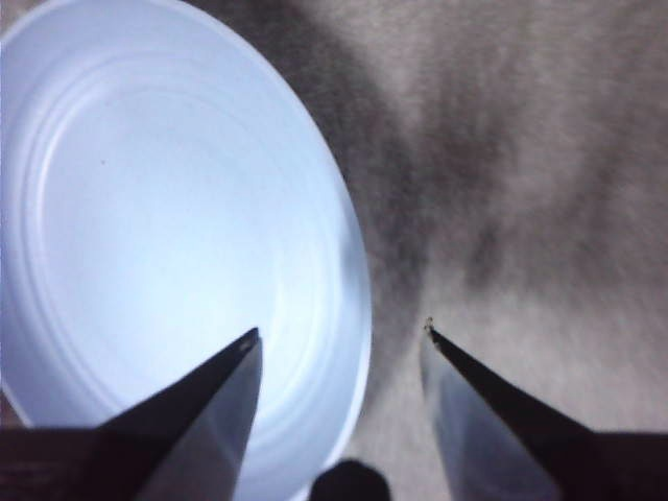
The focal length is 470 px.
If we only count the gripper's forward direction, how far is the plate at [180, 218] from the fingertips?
6.5cm.

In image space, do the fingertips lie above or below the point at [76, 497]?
Above.

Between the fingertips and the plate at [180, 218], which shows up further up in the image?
The plate at [180, 218].

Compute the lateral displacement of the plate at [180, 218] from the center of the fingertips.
Left 6.5cm.

